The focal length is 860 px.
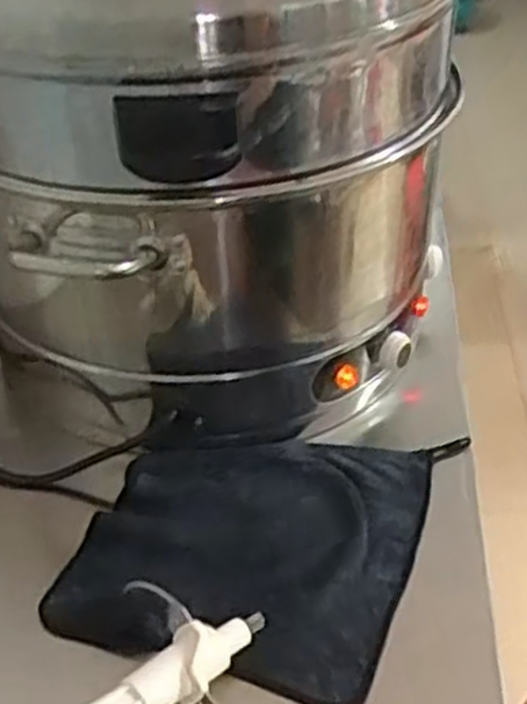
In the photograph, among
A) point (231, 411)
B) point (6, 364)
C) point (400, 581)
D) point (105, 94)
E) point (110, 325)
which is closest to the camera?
point (105, 94)

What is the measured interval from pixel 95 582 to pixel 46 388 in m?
0.29

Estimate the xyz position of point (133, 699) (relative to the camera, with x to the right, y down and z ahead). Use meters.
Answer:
(-0.091, 0.244, 0.588)

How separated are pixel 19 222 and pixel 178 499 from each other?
279 millimetres

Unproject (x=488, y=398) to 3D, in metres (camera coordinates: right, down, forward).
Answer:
(0.552, 0.117, 2.139)

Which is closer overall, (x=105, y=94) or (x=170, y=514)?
(x=105, y=94)

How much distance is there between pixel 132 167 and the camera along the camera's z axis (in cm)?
65.1

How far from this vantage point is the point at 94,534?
0.75 metres

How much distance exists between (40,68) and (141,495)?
368 millimetres

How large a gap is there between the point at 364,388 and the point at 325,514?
16.5cm

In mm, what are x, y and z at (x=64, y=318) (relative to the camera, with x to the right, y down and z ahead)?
(-250, -41, 1083)

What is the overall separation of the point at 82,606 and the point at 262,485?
201 mm

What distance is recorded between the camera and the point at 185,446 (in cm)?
83.6

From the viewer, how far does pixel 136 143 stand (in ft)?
2.11

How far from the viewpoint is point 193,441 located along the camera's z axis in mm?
831

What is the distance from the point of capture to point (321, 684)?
65.0 cm

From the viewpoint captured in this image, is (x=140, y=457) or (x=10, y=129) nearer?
(x=10, y=129)

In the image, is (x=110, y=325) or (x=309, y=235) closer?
(x=309, y=235)

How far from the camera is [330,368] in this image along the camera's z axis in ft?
2.76

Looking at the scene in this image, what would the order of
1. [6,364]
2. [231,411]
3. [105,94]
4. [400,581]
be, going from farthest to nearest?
1. [6,364]
2. [231,411]
3. [400,581]
4. [105,94]

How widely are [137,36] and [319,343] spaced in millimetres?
322

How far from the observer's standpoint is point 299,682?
2.128 feet

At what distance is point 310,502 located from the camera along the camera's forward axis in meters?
0.79
